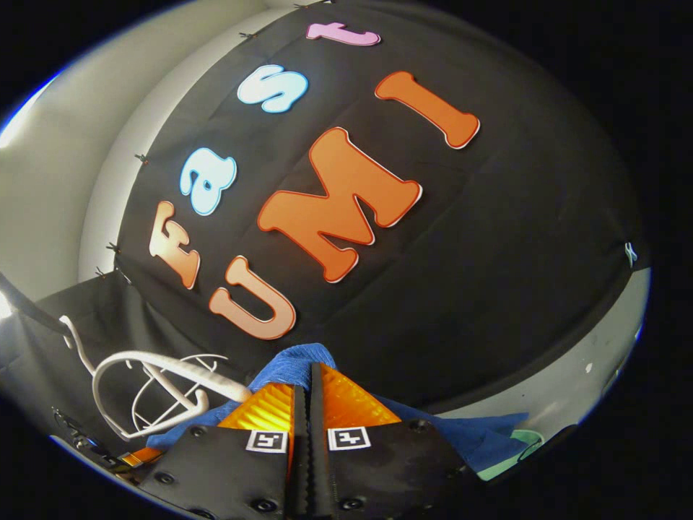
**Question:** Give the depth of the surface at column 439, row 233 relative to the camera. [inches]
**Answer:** roughly 23 inches

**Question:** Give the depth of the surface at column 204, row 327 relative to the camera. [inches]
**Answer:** roughly 28 inches

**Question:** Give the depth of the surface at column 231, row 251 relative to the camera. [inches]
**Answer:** roughly 26 inches

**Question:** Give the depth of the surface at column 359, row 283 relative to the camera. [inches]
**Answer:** roughly 25 inches

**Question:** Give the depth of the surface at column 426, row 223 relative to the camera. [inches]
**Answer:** roughly 23 inches

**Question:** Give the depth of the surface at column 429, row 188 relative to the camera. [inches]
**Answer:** roughly 22 inches

